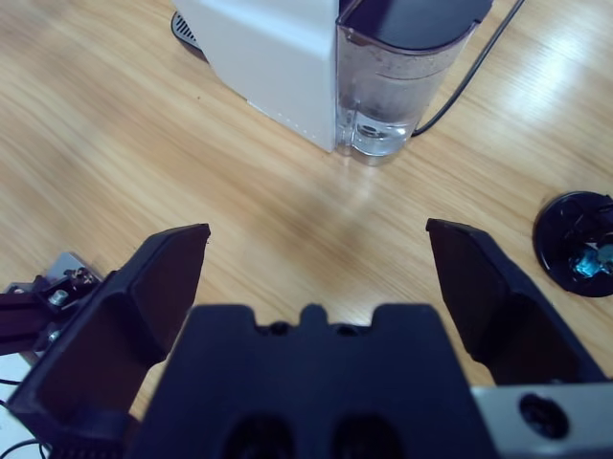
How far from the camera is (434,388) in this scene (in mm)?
44

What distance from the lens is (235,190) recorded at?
33.5cm

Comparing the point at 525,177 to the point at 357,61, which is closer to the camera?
the point at 357,61

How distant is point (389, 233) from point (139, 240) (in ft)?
0.949

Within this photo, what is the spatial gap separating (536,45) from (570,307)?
31.0cm

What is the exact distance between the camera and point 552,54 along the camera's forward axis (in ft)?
1.087

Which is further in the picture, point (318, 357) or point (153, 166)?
point (153, 166)

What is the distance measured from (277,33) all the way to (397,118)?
0.361 ft

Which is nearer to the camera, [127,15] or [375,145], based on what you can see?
[375,145]

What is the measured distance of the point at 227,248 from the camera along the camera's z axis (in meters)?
0.325

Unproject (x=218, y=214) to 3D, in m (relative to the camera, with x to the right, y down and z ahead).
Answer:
(-0.111, -0.032, 0.332)

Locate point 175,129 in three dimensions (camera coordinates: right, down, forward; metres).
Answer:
(-0.172, -0.140, 0.353)

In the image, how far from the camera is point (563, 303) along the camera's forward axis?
0.949 feet

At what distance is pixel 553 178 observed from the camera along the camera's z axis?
1.015ft

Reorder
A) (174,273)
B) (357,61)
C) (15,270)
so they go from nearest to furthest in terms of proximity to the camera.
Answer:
1. (174,273)
2. (357,61)
3. (15,270)

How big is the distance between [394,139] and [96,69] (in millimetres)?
409

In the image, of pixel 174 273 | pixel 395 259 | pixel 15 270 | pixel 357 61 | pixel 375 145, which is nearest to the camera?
pixel 174 273

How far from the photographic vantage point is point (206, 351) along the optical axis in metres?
0.050

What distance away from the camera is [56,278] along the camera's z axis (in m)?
0.322

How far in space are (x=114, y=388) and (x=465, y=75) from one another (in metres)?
0.422

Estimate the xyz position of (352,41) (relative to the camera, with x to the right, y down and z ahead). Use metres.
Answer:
(0.024, -0.122, 0.173)

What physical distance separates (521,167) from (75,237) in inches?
20.70

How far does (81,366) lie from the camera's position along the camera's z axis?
0.062m
